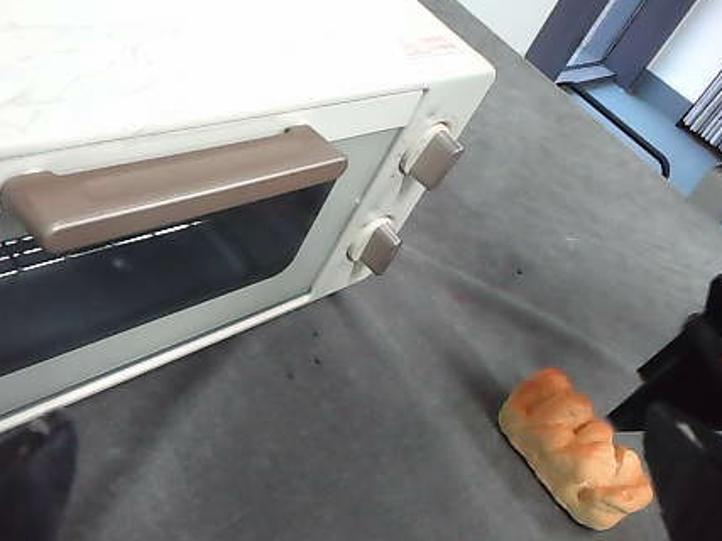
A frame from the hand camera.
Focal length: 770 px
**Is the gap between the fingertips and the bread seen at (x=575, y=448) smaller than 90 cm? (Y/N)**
Y

